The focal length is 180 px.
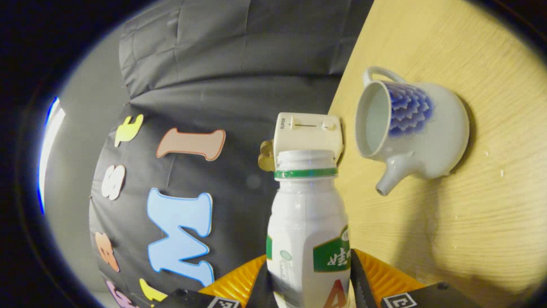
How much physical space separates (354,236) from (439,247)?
23.2 centimetres

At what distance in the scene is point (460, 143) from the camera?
72 mm

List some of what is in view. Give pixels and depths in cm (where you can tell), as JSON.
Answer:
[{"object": "open teapot", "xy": [415, 127], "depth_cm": 8.3}, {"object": "water bottle", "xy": [307, 240]}]

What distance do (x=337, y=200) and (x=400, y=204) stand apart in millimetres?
141

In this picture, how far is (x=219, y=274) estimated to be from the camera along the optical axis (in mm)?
439

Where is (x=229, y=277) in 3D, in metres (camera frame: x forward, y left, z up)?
(0.088, 0.033, -0.085)

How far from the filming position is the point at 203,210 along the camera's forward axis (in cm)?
54.4

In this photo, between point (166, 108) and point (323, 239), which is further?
point (166, 108)

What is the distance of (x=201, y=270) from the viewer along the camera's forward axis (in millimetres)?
445

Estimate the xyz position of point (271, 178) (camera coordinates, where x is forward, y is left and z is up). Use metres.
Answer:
(0.598, 0.008, -0.091)

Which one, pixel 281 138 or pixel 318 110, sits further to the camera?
pixel 318 110

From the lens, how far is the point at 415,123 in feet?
0.27

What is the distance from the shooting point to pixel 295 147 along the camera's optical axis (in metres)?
0.40

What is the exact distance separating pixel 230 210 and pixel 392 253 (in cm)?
48.4

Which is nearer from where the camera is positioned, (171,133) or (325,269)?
(325,269)

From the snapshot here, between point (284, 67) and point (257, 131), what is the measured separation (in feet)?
1.06

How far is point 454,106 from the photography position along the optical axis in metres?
0.07

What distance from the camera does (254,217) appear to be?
534mm
